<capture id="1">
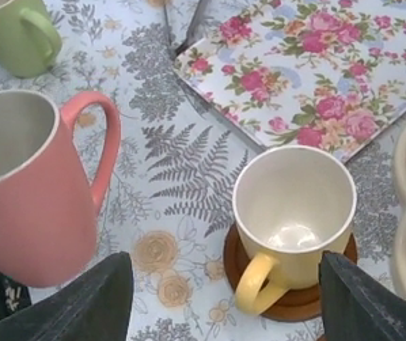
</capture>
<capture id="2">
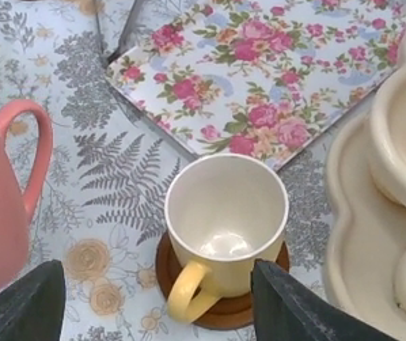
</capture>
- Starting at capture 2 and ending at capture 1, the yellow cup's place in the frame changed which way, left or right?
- Right.
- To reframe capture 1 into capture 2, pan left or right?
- Right.
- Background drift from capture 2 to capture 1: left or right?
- Right.
